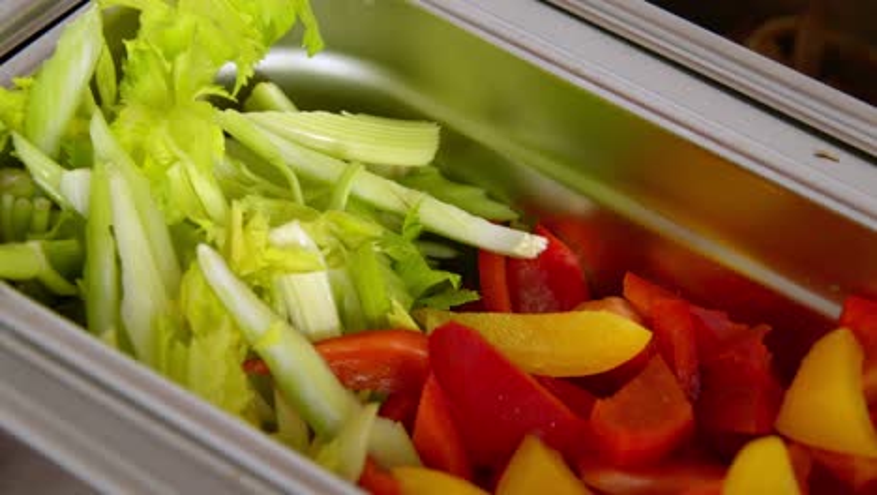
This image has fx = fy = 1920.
**How long is the yellow bell pepper slice at pixel (x=553, y=338) at its longest point? In m, please. Digits only.**
0.063

**How long is the sliced vegetable at pixel (x=388, y=194) physically? In m, please. Digits only.**
0.104

**The red vegetable chunk at pixel (x=497, y=398) — how wide is it in reality? In m, please. Digits only.**
0.025

